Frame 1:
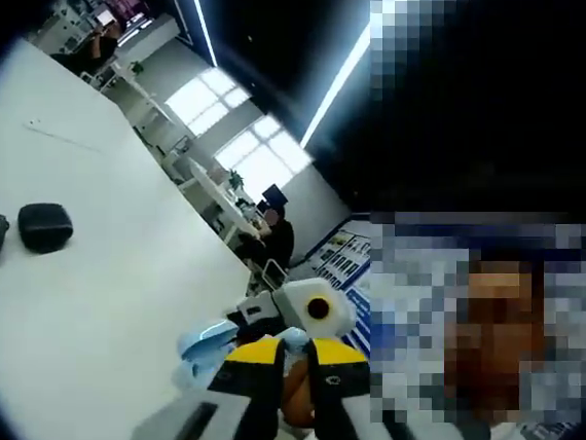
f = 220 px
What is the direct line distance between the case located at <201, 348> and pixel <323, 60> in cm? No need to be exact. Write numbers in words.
three hundred eleven centimetres
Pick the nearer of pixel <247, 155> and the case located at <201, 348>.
the case located at <201, 348>
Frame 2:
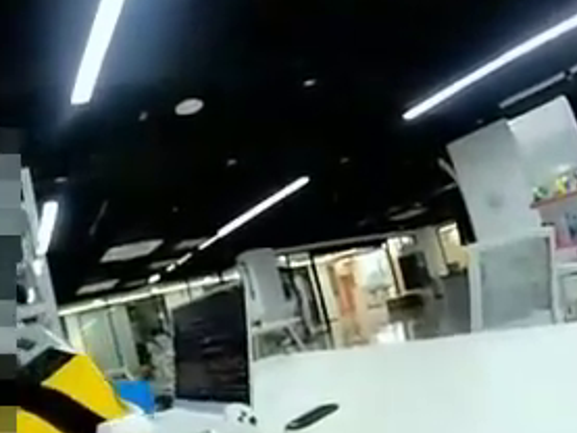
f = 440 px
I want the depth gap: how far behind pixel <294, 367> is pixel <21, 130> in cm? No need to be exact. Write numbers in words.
one hundred forty-one centimetres
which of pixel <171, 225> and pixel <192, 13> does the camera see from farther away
pixel <171, 225>
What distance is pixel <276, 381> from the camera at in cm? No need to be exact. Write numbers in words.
one hundred fifteen centimetres
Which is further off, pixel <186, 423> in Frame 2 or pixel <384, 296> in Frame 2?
pixel <384, 296> in Frame 2
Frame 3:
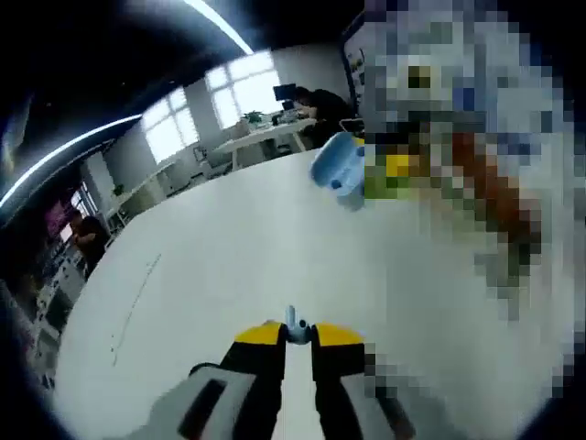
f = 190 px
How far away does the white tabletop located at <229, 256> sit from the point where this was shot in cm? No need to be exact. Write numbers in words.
thirty-one centimetres
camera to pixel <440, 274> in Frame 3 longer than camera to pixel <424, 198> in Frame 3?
no
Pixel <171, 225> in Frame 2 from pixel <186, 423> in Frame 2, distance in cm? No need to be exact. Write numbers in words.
four hundred fifty-three centimetres
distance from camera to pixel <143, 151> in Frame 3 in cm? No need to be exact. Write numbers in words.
three hundred eighty-three centimetres
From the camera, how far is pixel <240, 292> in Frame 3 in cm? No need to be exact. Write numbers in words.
twenty-four centimetres
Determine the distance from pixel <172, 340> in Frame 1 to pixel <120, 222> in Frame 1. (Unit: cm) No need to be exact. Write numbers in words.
twenty-five centimetres
